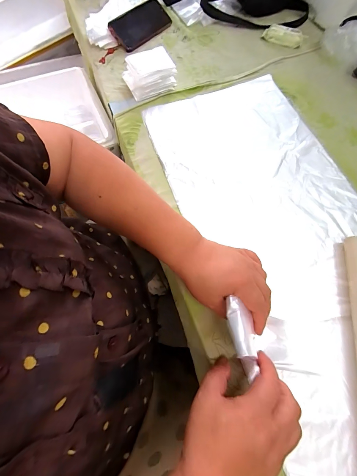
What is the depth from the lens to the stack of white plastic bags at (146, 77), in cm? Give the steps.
Opposite edges: (124, 82), (174, 63)
Physical size across the line of sight: about 11.4 cm
Size in pixels = sqrt((174 - 124)^2 + (82 - 63)^2) = 53 px
Focal length: about 240 px
Depth = focal length * physical size / size in pixels = 240 * 11.4 / 53 = 51.6 cm
